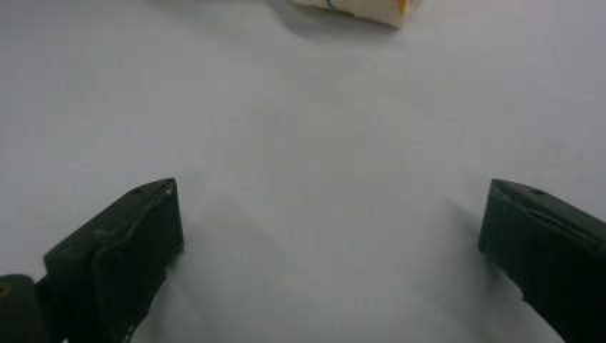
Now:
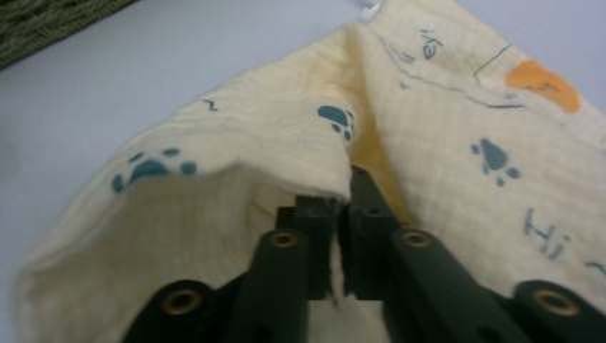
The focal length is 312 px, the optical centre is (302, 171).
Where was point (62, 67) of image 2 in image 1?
out of view
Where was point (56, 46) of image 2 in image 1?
out of view
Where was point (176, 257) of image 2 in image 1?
out of view
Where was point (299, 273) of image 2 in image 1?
on the gripper
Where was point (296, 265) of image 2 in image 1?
on the gripper
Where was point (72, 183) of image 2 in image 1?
out of view
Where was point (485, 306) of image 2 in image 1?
on the gripper
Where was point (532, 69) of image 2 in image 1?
out of view
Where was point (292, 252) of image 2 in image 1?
on the gripper
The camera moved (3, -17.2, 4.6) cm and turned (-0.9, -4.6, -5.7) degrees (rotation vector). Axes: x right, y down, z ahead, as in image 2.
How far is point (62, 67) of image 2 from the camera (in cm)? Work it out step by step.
In image 1: out of view, so can't triangulate
Depth by eye ~ 18.3 cm
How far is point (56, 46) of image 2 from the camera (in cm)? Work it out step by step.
In image 1: out of view, so can't triangulate
Depth by eye ~ 19.0 cm
